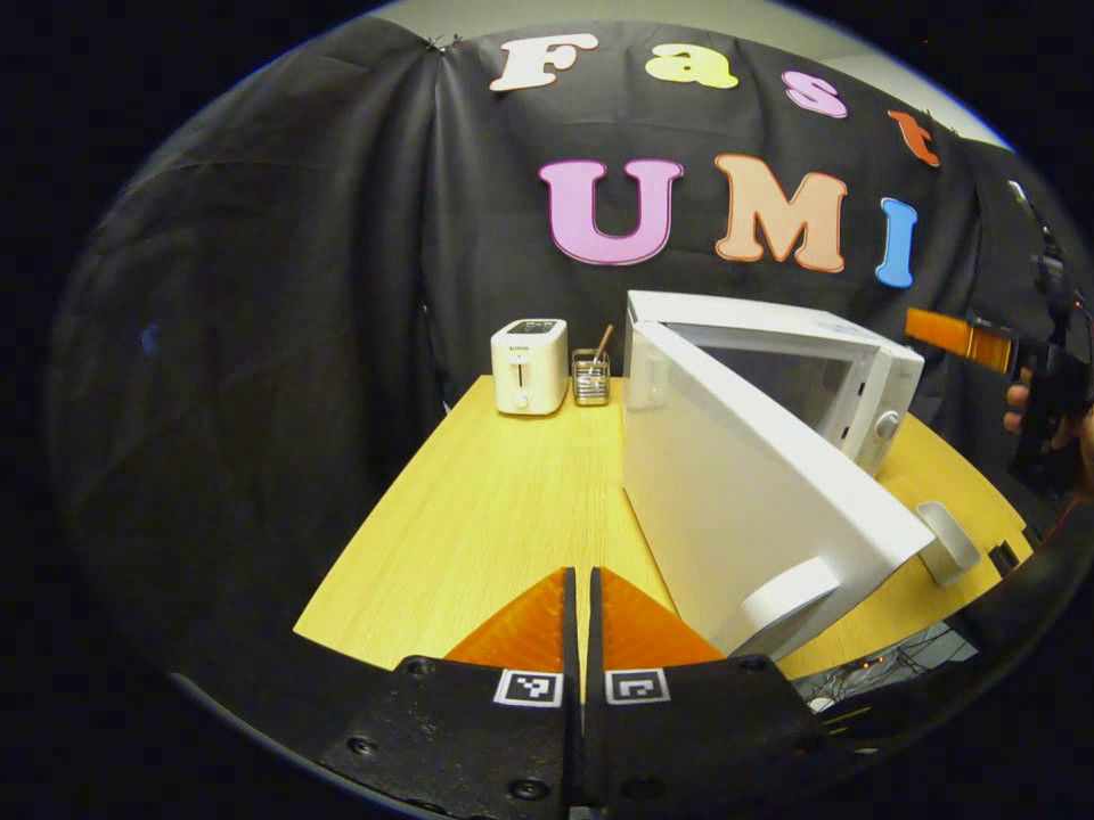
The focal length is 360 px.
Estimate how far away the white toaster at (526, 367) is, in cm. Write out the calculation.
Actual span ≈ 13.0 cm
Opposite edges: (492, 369), (566, 365)
Span in the image = √((566 - 492)² + (369 - 365)²) = 74 px
Distance from the camera = focal length · actual span / span in the image = 360 · 13.0 / 74 = 63.2 cm
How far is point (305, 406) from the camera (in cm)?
50.2
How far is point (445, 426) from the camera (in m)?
0.615
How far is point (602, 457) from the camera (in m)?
0.536
